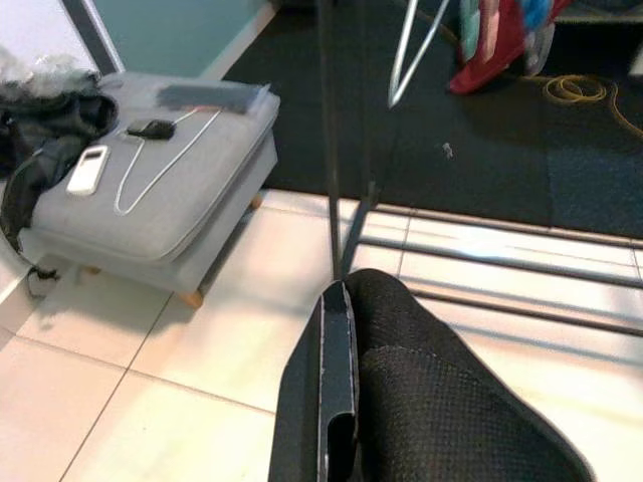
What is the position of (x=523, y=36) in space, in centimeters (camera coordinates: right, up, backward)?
(61.2, 62.1, -124.2)

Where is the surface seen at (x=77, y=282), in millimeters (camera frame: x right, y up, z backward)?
(-648, -114, -1075)

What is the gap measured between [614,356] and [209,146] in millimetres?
898

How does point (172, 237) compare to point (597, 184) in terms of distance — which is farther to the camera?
point (597, 184)

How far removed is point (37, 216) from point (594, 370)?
3.565ft

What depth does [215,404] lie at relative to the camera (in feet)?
2.75

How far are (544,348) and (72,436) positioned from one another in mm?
963

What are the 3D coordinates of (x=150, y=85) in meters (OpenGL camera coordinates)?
(-0.421, 0.374, -0.990)

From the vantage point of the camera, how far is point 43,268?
0.98m

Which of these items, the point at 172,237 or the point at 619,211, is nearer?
the point at 172,237

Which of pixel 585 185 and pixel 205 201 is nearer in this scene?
pixel 205 201

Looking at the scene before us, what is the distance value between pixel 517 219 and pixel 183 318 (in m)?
0.86

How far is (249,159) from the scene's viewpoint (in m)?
0.90

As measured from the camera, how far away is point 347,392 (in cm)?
6.7

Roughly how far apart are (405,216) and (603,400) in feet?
1.90

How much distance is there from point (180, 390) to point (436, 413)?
910mm

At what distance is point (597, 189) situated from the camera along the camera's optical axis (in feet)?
3.54

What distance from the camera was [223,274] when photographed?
1047 mm

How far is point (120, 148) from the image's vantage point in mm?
836

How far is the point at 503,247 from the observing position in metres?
0.98

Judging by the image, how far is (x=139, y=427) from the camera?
821mm
